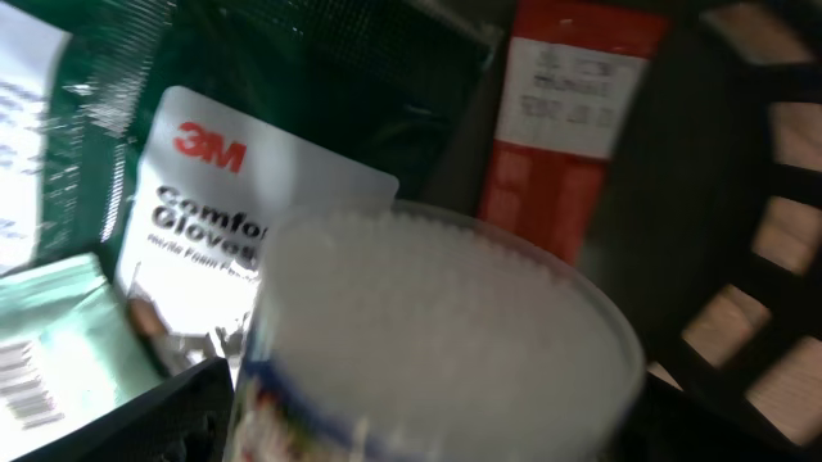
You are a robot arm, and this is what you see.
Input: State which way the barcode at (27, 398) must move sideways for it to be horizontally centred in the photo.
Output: right
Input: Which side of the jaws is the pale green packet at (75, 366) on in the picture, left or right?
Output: left
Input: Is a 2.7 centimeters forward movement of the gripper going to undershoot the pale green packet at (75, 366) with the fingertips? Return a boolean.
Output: false
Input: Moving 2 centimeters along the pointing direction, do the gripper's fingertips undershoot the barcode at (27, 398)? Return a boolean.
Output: false
